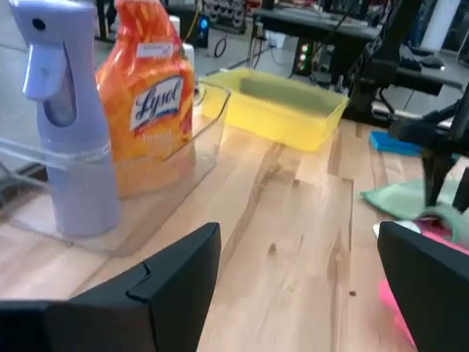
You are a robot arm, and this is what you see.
Prompt: From the camera's view, a person staring at the orange spray bottle located at (146, 74) hears 'look at the purple bottle located at (54, 21)'. Which way do they turn, right or left?
A. left B. right
Response: A.

Prompt: Would the purple bottle located at (54, 21) need a longer hook than the orange spray bottle located at (146, 74) to pull it in to the camera?
A. yes B. no
Response: B.

Prompt: On a centred gripper, which side is a bumper pad against the purple bottle located at (54, 21) least needed, right or left?
A. right B. left
Response: A.

Prompt: Would it be incorrect to say the purple bottle located at (54, 21) sits farther from the lens than the orange spray bottle located at (146, 74)?
A. no B. yes
Response: B.

